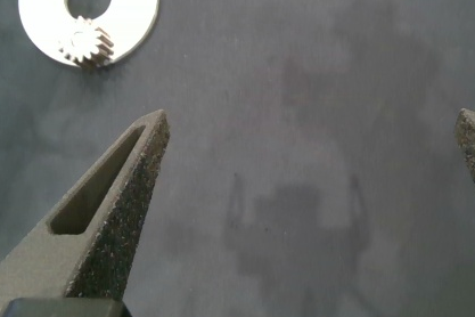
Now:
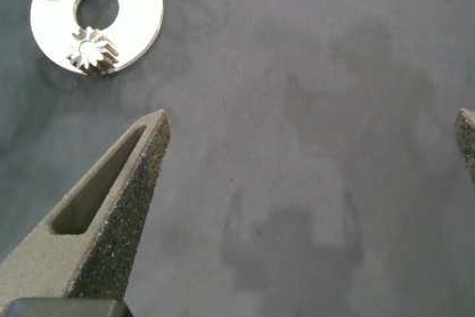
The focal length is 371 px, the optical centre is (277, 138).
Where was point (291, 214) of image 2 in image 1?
[298, 209]
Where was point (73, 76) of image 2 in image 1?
[67, 70]
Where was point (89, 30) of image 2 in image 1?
[81, 20]
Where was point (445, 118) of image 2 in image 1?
[460, 105]
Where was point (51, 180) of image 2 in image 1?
[50, 178]
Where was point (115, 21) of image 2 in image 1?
[108, 9]
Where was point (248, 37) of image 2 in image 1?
[250, 23]
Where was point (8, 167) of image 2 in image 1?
[5, 165]
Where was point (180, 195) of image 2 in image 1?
[183, 191]
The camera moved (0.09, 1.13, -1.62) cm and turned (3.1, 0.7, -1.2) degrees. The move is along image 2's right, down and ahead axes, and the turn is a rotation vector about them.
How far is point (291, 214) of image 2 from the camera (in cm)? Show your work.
In image 1: (298, 209)
Lens distortion: small
Without the rotation = (298, 209) rotated by (-3.1, -0.7, 1.2) degrees = (292, 230)
Shift in y = 230 - 214 = 16 px
Pixels from centre = 230 - 138 = 92 px
Depth = (focal length × move down - pixels from centre × move ahead) / shift = (371 × 1.13 - 92 × (-1.62)) / 16 = (419.23 - (-149.04)) / 16 = 568.27 / 16 = 35.5 cm
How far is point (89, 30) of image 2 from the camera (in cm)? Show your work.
In image 1: (81, 20)
Lens distortion: small
Without the rotation = (81, 20) rotated by (-3.1, -0.7, 1.2) degrees = (81, 37)
Shift in x = 81 - 89 = -8 px, too small to triangulate
Depth by eye ≈ 36.3 cm
